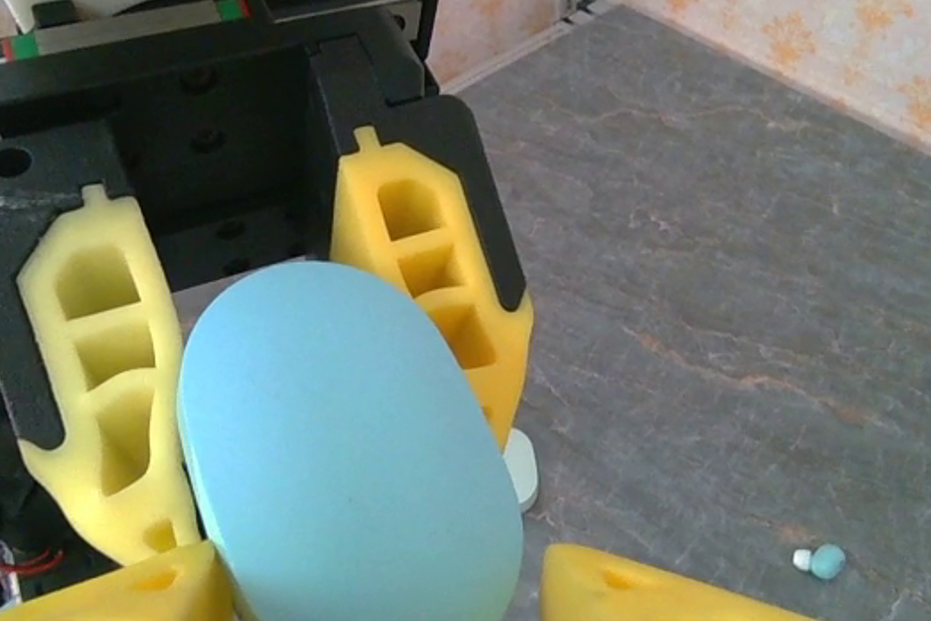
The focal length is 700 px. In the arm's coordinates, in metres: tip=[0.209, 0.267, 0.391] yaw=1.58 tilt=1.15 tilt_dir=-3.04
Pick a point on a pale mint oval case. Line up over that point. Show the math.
Pale mint oval case: pixel (354, 489)
Where the gripper would land: (393, 577)
Offset right in the picture: about -0.003 m
Offset up in the picture: about 0.009 m
Picture right, in the arm's axes = (cos(yaw), sin(yaw)) = (cos(1.58), sin(1.58)) = (-0.009, 1.000)
Picture up, in the arm's axes = (-sin(yaw), cos(yaw)) = (-1.000, -0.009)
Move = offset right * picture right + offset up * picture up = -0.003 * (-0.009, 1.000) + 0.009 * (-1.000, -0.009) = (-0.009, -0.003) m
Goal = tip + move = (0.209, 0.267) + (-0.009, -0.003) = (0.200, 0.264) m
Distance to move = sqrt((-0.009)^2 + (-0.003)^2) = 0.009 m
Already lined up (within 0.02 m)? 0.009 < 0.02, so yes
